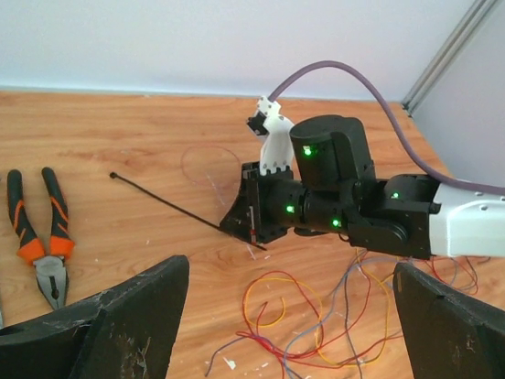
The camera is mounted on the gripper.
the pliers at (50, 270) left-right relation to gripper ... left
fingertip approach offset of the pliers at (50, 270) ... 12.6 cm
